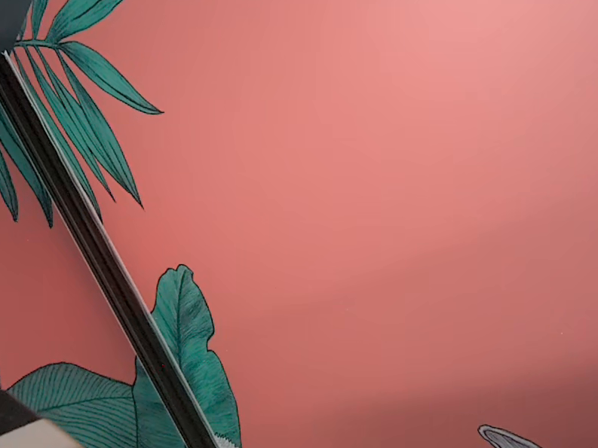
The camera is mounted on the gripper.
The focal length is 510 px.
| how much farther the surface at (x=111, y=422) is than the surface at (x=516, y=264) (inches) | 11.5 |
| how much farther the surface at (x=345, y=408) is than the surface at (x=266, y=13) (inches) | 3.6 |
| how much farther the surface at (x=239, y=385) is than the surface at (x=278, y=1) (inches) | 8.4 |
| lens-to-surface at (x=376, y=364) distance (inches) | 20.2 |
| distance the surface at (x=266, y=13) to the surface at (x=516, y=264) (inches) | 11.5 |
